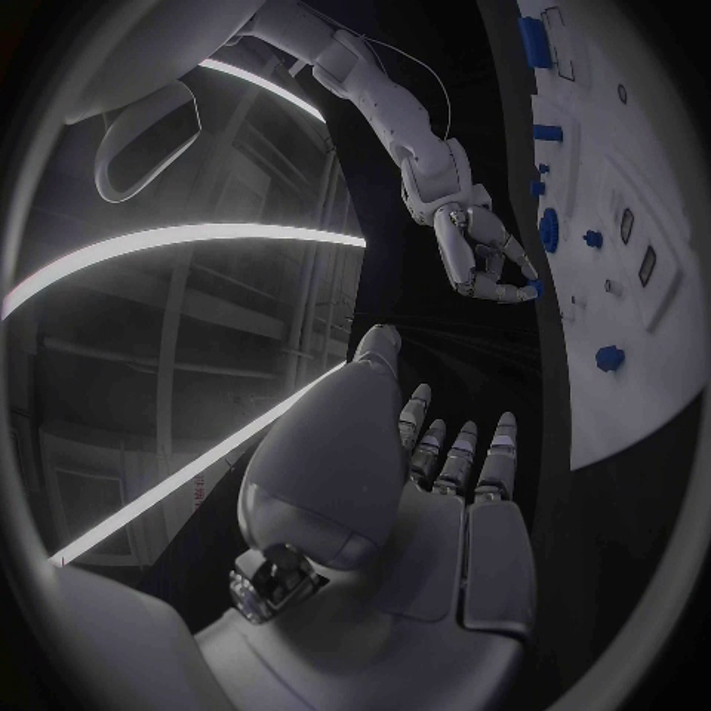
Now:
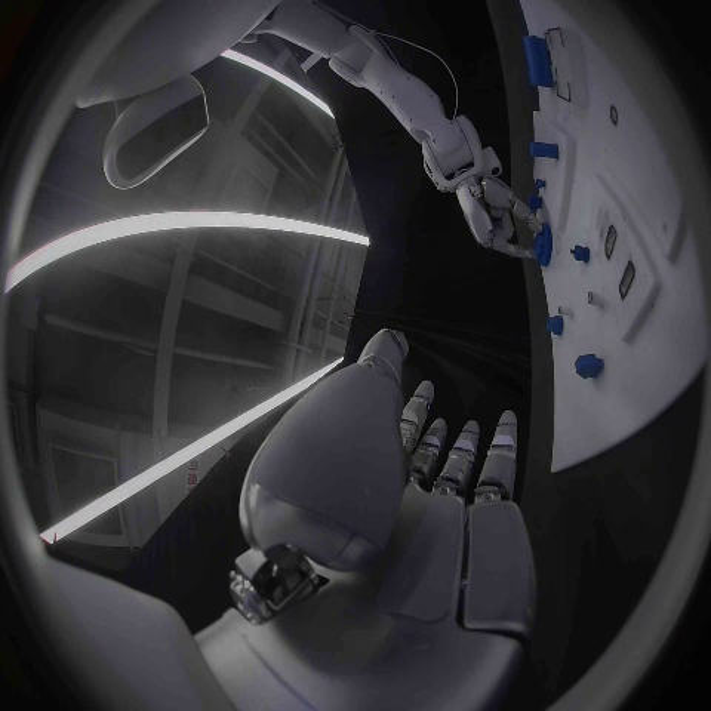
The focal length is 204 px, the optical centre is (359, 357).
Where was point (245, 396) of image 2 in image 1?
[248, 407]
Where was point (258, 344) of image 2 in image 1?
[259, 354]
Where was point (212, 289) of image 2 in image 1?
[210, 302]
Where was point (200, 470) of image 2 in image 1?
[206, 485]
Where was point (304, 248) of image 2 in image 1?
[300, 254]
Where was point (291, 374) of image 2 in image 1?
[293, 381]
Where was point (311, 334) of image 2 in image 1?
[312, 340]
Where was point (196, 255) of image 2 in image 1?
[192, 269]
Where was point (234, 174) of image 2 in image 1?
[227, 185]
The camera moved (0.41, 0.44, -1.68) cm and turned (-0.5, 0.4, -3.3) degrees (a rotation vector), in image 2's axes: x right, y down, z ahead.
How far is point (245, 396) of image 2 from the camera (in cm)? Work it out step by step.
Match in image 1: (248, 407)
Lens distortion: too large to triangulate
Depth by eye ~ 225.3 cm
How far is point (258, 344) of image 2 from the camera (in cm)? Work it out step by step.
Match in image 1: (259, 354)
Lens distortion: too large to triangulate
Depth by eye ~ 225.8 cm
